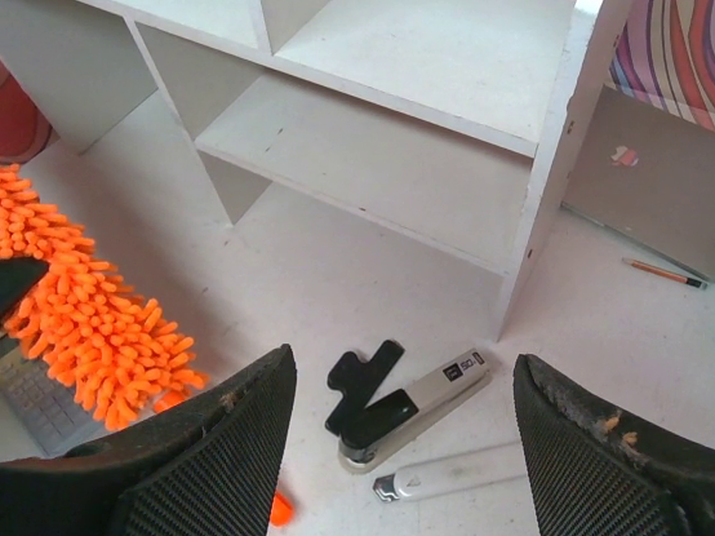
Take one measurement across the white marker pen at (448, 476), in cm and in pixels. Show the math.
True span ≈ 2.8 cm
Edges: (444, 457), (453, 492)
Span in the image = √((453 - 444)² + (492 - 457)²) = 36 px
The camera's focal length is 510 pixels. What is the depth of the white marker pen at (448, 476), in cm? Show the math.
Distance from the camera = focal length × true span / span in the image = 510 × 2.8 / 36 = 39.7 cm
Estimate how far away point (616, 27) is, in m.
0.30
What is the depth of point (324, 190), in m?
0.44
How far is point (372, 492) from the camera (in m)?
0.43
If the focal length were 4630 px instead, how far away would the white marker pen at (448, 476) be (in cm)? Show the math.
Distance from the camera = focal length × true span / span in the image = 4630 × 2.8 / 36 = 360.1 cm
